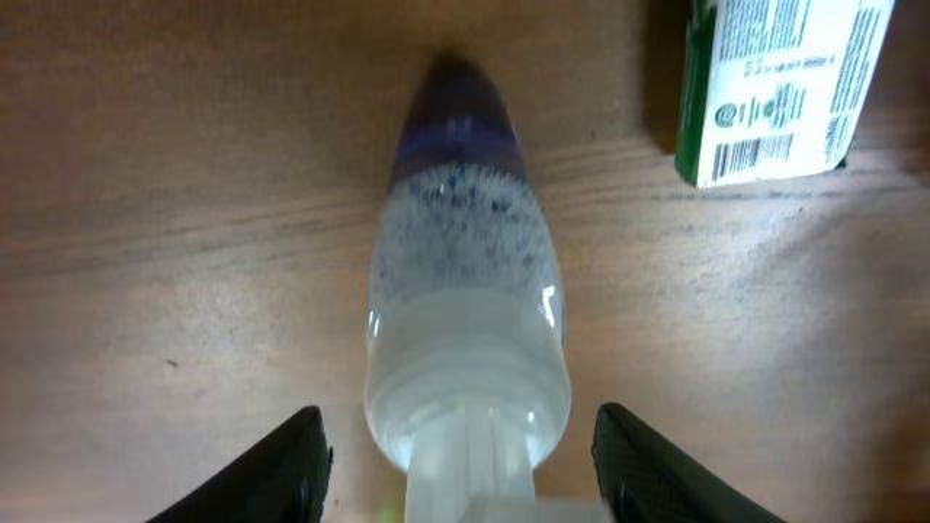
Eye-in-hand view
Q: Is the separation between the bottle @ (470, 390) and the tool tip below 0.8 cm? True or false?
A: false
